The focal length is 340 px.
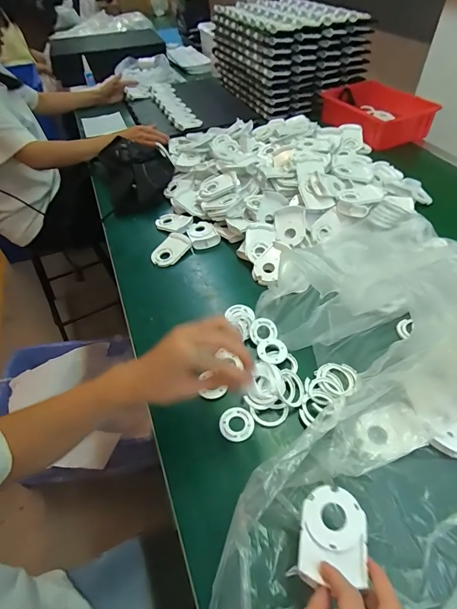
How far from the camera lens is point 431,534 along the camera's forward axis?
35.4 cm

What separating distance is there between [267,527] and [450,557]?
7.12 inches

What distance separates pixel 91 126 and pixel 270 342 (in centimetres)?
117.1

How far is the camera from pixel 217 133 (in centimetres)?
93.6

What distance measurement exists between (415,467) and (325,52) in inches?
46.60

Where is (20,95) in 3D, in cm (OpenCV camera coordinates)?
(-65.7, -66.1, 107.4)

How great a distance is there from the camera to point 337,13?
3.416ft

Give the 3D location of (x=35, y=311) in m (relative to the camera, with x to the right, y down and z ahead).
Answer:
(-1.059, 0.036, 1.871)

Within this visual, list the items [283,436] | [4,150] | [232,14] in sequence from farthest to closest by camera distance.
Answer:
1. [232,14]
2. [4,150]
3. [283,436]

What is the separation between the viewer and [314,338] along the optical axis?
527mm

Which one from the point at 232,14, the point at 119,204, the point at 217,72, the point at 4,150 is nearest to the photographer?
the point at 119,204

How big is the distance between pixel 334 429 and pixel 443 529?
0.456 feet

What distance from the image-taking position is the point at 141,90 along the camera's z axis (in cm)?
128.6

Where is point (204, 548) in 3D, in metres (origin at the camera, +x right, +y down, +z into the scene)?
(-0.026, 0.273, 0.381)

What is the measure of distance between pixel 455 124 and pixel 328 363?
164.2 centimetres

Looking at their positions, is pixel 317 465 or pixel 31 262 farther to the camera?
pixel 31 262

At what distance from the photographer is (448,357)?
407 millimetres

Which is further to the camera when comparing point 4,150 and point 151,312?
point 4,150

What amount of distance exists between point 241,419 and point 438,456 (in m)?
0.24

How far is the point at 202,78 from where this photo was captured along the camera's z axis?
1432 millimetres

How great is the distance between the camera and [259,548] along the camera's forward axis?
14.16 inches

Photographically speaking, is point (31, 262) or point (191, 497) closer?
point (191, 497)

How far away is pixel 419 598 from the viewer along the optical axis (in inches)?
12.44
